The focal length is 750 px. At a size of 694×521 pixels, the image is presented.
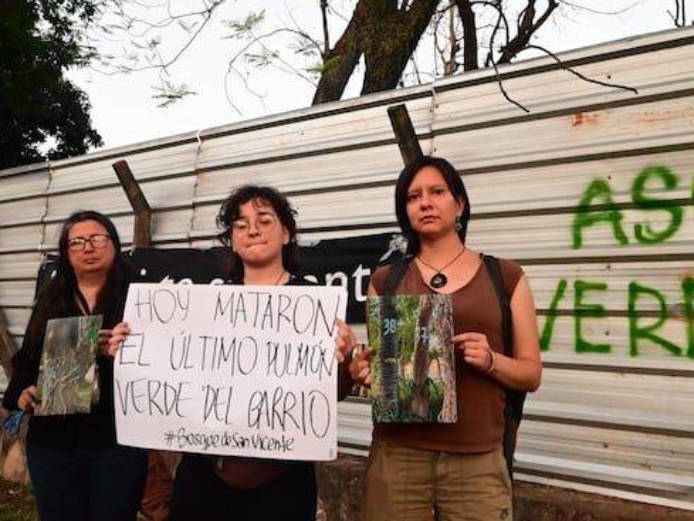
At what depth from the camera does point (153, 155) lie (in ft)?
20.2

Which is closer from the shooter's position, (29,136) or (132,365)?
(132,365)

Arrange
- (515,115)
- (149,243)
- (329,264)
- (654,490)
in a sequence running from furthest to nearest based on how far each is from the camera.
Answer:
(149,243)
(329,264)
(515,115)
(654,490)

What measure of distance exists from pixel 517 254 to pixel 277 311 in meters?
1.97

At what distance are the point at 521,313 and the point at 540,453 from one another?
1915 mm

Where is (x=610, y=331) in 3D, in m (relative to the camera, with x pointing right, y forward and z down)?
(1.30, 3.64, 0.35)

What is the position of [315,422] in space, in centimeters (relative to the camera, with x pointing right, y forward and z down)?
(-9, 229, 49)

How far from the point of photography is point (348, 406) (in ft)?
15.5

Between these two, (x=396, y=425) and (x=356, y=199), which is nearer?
(x=396, y=425)

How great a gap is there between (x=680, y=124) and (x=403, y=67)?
475 cm

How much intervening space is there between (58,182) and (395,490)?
5.80m

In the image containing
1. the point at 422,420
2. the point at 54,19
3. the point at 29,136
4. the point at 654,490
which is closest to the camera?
the point at 422,420

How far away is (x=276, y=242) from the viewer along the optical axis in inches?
99.1

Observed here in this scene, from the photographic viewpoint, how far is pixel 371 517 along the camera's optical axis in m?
2.23

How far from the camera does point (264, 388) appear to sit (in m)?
2.40

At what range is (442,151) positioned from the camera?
4.38 meters

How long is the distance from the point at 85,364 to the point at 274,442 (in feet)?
2.64

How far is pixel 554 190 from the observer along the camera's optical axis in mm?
3900

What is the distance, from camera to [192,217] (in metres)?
5.79

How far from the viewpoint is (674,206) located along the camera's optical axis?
3482mm

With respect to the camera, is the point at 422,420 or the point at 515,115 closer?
the point at 422,420

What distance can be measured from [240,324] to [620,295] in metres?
2.04

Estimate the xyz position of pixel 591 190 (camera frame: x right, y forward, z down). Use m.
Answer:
(1.25, 3.76, -0.36)
